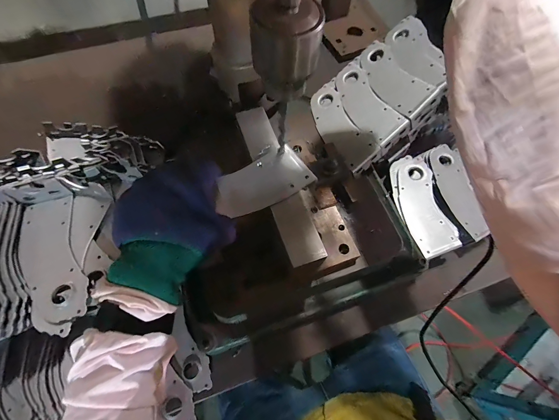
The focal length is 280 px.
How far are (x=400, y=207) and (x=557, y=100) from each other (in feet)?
1.033

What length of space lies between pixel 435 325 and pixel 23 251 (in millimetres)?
1287

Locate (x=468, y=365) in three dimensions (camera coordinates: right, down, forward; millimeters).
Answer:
(720, 590, 1063)

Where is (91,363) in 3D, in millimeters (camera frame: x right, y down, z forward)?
(-146, 119, 217)

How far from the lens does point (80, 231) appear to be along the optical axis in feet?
1.168

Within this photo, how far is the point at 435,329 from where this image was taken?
1.117m

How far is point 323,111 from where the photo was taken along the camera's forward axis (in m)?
0.513

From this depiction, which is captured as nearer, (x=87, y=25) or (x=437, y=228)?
(x=437, y=228)

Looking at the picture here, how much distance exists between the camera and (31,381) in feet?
1.107

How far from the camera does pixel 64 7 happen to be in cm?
94.8

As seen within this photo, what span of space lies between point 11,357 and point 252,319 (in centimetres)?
30.0

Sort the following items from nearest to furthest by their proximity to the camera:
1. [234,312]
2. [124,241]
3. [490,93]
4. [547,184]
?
[547,184] → [490,93] → [124,241] → [234,312]

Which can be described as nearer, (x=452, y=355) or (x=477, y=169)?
(x=477, y=169)

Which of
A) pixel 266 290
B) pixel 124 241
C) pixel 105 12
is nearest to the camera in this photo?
pixel 124 241

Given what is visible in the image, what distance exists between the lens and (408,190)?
49.1 centimetres

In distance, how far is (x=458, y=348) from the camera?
42.79 inches

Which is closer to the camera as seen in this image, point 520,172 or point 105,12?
point 520,172

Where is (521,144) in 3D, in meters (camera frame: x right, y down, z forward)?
(0.167, -0.045, 0.193)

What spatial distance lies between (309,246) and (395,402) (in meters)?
0.358

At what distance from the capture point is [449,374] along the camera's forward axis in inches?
41.20

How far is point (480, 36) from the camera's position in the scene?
205mm

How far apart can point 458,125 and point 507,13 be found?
7.6 cm

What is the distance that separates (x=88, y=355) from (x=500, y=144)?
348 millimetres
